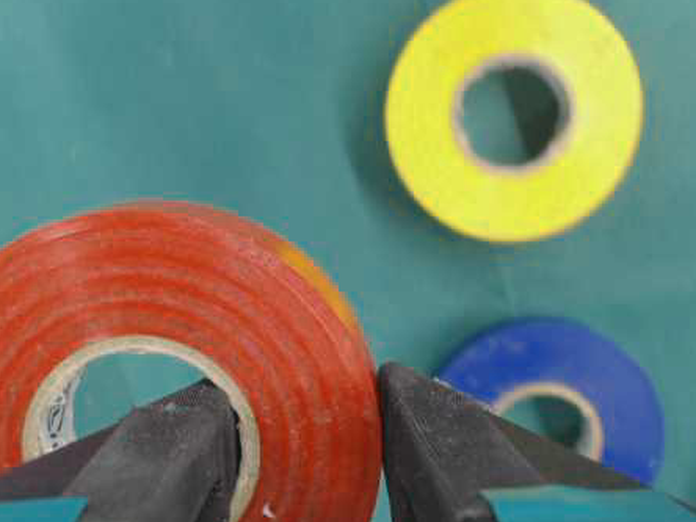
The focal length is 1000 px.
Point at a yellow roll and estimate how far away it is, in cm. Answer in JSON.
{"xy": [489, 30], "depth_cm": 29.6}
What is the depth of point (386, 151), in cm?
32.4
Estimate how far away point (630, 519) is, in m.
0.09
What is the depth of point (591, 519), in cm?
8.9
